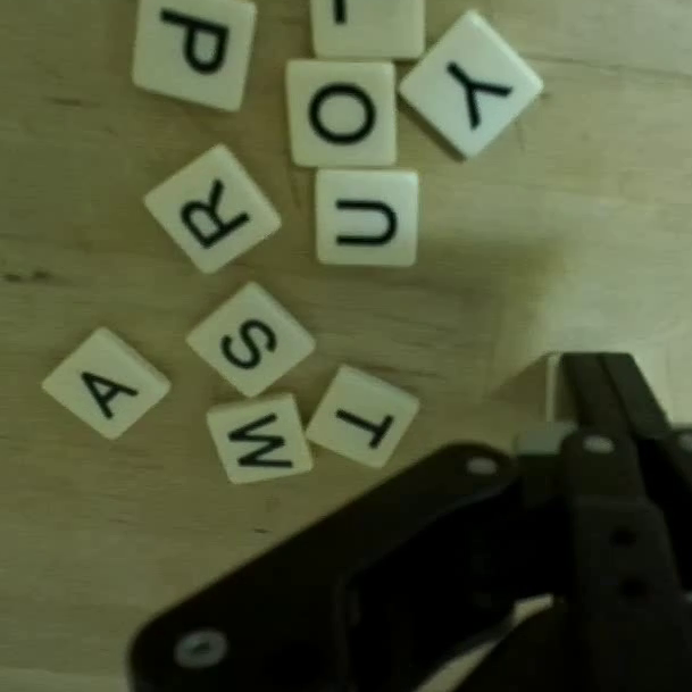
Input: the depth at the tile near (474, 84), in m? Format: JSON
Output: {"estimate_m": 0.144}
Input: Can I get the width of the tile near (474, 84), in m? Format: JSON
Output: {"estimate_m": 0.019}
